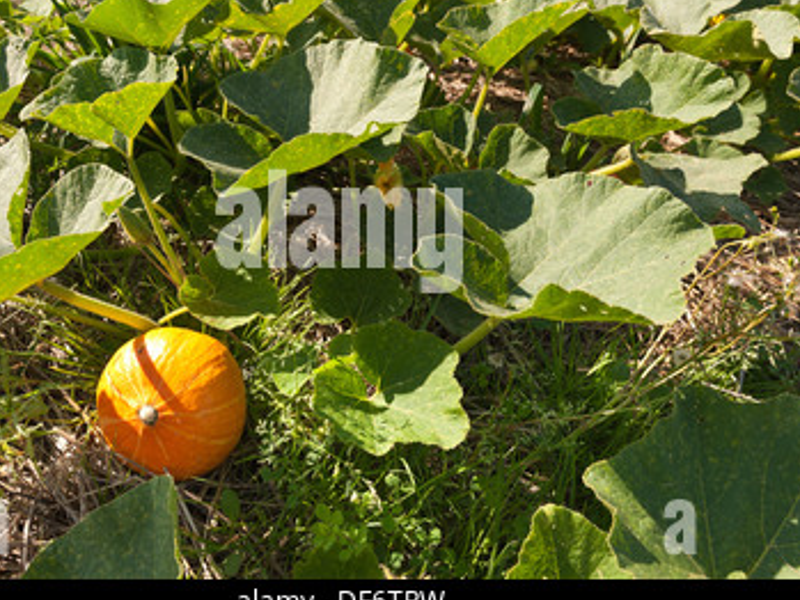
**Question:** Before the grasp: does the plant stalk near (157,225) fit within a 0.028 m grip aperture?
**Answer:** yes

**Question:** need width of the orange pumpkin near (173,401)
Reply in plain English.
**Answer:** 0.17 m or so.

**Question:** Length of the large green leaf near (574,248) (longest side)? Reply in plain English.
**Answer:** About 0.33 m, I think.

